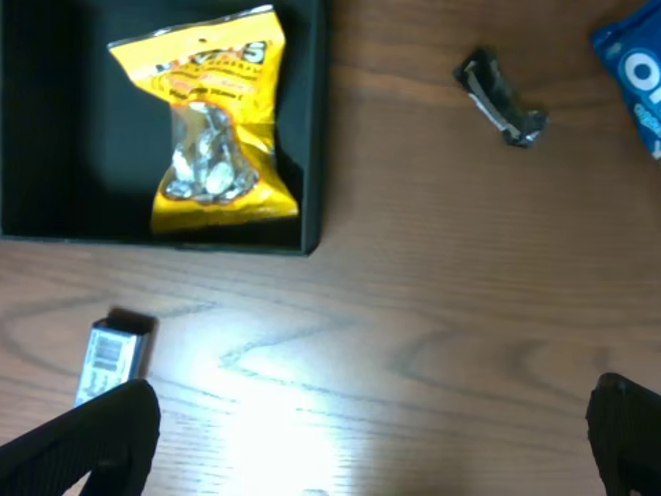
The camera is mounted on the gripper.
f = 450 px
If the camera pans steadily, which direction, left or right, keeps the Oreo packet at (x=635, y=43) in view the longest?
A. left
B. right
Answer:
B.
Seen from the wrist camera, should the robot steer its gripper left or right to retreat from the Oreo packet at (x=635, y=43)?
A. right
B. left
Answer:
B.
